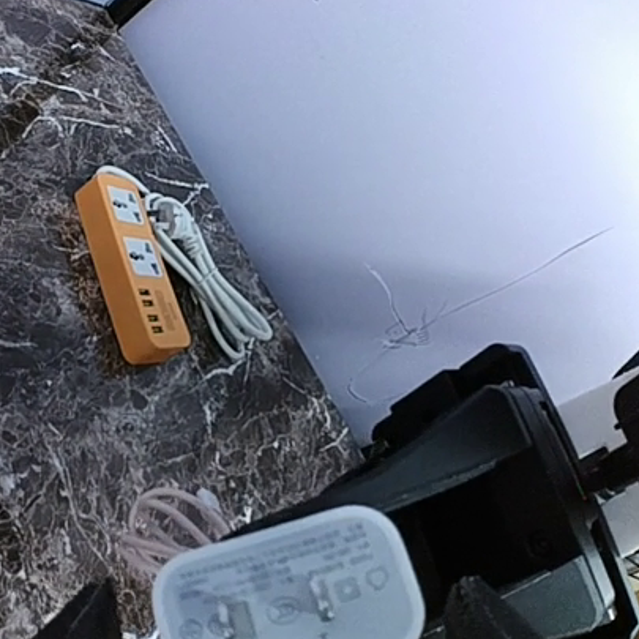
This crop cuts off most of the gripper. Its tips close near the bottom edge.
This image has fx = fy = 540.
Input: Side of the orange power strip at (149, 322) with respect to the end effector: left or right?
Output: left
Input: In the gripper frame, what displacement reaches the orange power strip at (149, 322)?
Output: Left 9.8 cm, down 7.0 cm, forward 29.5 cm
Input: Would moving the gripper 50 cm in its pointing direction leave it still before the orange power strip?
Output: No
